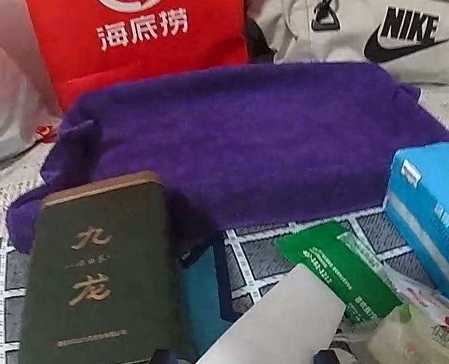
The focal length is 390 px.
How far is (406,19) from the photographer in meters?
0.409

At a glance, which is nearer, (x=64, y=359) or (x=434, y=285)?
(x=64, y=359)

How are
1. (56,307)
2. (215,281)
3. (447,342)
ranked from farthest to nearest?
1. (215,281)
2. (56,307)
3. (447,342)

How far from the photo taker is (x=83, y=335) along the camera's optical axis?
140 millimetres

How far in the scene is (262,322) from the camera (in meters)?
0.113

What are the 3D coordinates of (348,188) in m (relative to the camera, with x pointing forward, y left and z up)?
(0.254, -0.084, -0.003)

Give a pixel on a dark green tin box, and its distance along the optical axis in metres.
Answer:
[100,285], 0.159 metres

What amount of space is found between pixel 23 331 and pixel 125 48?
0.329 m

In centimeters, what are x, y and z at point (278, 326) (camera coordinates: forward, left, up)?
(11.5, -1.7, -4.5)

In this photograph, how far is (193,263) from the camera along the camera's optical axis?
0.798 ft

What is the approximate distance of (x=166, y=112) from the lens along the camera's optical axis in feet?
1.311

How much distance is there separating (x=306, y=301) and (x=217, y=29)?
1.158 feet

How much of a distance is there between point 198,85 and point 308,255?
0.246 m

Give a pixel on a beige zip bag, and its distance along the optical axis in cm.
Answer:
(375, 10), 40.4 cm

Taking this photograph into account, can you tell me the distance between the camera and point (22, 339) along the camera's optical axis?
142 mm

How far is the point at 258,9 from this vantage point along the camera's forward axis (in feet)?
1.457

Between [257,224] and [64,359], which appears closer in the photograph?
[64,359]

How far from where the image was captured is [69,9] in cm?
35.4
